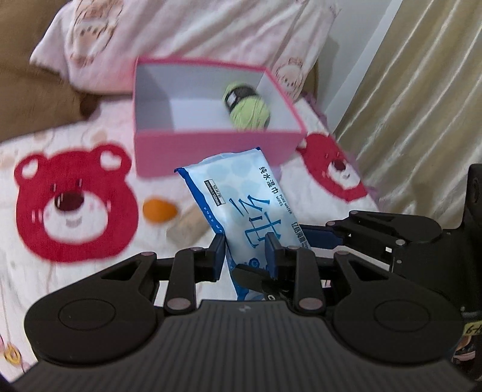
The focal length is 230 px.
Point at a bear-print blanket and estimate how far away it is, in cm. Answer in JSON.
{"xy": [72, 199], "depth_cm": 28.5}
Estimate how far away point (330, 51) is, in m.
0.724
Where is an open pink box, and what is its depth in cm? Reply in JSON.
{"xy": [211, 144], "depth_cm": 32.0}
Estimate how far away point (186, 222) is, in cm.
31.1
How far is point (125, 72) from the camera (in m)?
0.337
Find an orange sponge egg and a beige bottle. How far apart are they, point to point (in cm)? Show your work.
Orange sponge egg: at (158, 209), depth ≈ 30.6 cm
Beige bottle: at (186, 228), depth ≈ 30.8 cm
Gap in the image plane ≈ 5.0 cm
Depth gap = 30.8 - 30.6 = 0.2 cm
Total distance = √(gap in the image plane² + depth gap²) = √(5.0² + 0.2²) = 5.0 cm
